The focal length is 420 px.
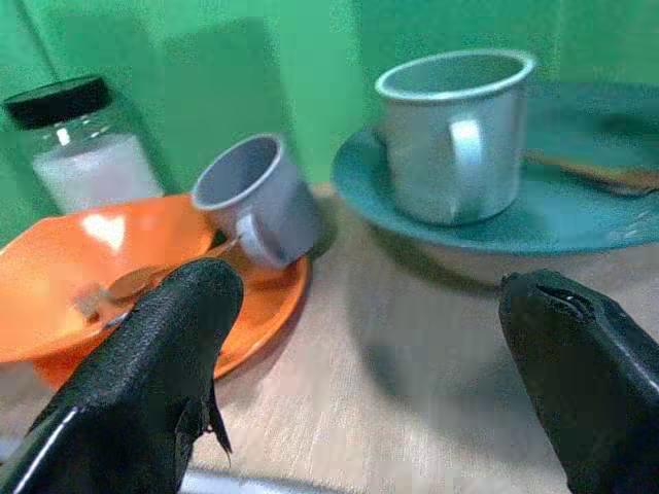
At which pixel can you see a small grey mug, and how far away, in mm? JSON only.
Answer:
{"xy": [257, 200], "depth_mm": 273}

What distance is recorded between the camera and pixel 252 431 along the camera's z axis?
0.722 ft

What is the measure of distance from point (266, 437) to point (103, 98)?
0.356m

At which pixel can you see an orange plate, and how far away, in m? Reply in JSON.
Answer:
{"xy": [257, 314], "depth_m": 0.287}

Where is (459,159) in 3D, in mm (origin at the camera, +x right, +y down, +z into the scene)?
(59, -42, 198)

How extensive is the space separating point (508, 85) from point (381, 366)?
158mm

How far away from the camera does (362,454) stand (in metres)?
0.198

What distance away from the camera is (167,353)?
0.066 meters

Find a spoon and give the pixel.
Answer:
[134,289]

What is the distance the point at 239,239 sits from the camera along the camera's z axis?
273 mm

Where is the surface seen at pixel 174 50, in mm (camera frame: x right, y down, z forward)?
(-153, -189, 402)

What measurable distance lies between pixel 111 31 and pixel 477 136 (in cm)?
38.8

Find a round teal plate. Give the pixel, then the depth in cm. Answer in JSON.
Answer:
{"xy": [577, 210], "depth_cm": 23.1}

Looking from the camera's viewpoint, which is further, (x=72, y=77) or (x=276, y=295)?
(x=72, y=77)

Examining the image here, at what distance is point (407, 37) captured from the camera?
34.9 cm

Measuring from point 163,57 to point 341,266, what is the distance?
27.8 cm

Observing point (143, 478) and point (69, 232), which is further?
point (69, 232)

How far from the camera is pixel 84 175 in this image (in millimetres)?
405

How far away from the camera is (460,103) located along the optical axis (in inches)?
7.47

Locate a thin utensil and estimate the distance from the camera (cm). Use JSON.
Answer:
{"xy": [598, 174], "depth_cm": 23.6}

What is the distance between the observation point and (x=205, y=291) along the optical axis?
0.082 meters

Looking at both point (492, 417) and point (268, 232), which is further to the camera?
point (268, 232)

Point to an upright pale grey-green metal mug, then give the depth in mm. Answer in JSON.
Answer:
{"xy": [458, 134], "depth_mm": 193}
